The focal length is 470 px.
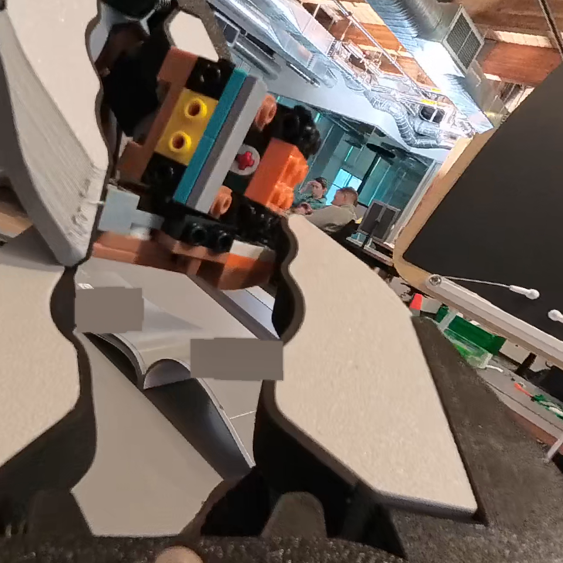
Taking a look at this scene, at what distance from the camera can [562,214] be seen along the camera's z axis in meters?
0.581

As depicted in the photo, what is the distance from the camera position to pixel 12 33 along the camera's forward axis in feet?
0.283

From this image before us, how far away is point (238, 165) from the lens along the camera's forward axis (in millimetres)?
117

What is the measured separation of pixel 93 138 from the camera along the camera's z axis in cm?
9.5

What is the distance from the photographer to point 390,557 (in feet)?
0.192

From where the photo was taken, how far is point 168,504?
266 mm

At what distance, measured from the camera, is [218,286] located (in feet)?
0.383

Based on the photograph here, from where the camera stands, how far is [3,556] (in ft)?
0.157
